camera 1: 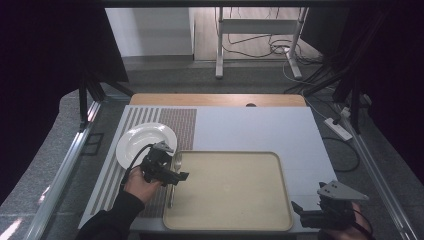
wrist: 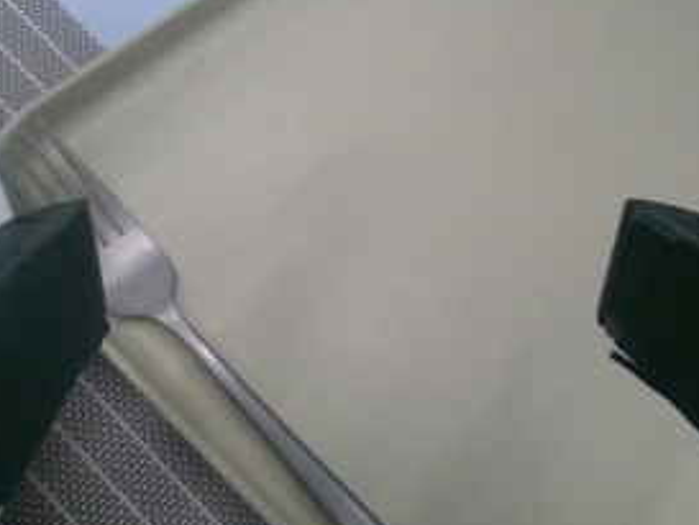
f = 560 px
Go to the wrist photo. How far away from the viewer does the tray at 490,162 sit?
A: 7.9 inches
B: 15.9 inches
A
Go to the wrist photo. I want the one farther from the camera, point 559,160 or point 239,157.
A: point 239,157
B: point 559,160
B
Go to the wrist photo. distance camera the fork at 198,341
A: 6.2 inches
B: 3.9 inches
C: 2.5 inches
A
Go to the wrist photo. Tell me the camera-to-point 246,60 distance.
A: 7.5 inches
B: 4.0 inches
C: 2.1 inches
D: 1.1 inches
A
